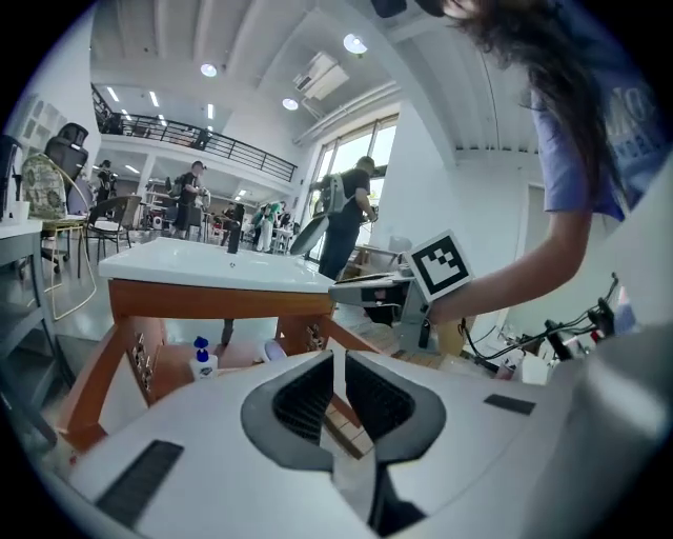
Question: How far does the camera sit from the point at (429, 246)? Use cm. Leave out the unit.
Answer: 16.7

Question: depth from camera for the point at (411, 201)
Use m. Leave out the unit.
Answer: 2.459

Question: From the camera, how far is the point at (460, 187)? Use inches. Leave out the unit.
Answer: 73.8

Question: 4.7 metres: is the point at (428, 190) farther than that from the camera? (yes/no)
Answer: No

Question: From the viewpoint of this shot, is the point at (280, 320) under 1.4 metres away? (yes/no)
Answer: Yes

